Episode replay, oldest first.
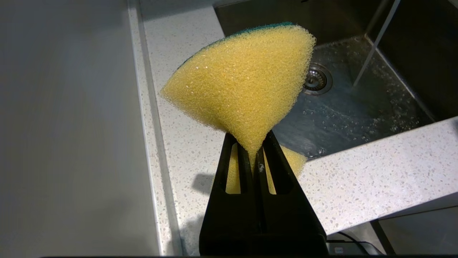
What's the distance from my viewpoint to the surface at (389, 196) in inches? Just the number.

12.3

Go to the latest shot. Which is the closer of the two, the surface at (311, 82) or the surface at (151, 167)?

surface at (151, 167)

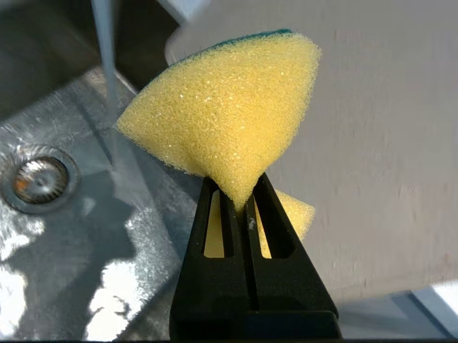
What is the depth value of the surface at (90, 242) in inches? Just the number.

17.7

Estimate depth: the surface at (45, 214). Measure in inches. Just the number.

17.1

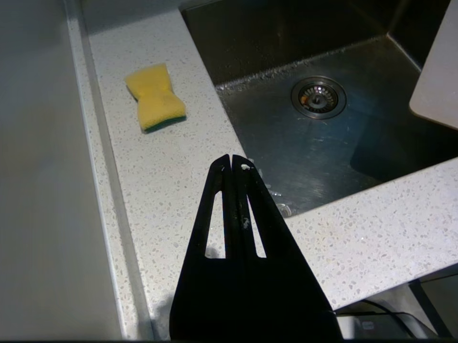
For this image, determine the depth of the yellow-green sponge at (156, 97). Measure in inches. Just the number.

15.6

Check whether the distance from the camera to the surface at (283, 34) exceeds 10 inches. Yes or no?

Yes

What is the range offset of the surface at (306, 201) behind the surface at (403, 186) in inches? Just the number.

7.5

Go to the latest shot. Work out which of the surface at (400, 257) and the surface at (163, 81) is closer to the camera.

surface at (400, 257)

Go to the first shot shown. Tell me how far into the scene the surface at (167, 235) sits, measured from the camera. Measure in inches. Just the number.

10.4

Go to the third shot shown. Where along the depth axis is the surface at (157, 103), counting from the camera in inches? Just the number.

15.3

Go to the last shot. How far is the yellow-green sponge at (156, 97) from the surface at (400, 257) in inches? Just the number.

13.0

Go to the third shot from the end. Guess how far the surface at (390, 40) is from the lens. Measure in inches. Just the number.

24.5

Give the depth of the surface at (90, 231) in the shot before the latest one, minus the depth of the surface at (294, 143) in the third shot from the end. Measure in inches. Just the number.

-3.7

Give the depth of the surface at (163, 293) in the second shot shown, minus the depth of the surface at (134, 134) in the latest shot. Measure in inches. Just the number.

3.0

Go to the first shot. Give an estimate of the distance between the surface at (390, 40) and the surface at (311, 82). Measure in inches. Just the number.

9.5

